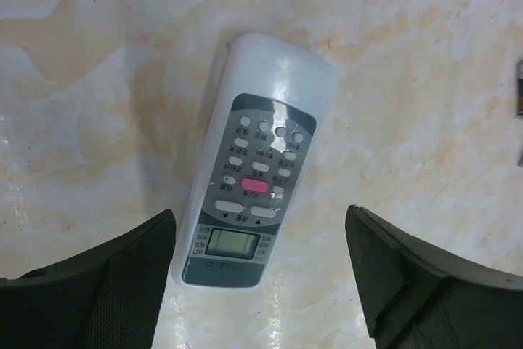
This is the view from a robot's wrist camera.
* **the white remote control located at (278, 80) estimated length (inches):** 5.1
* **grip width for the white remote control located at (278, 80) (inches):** 2.0
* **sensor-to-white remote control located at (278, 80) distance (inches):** 5.7
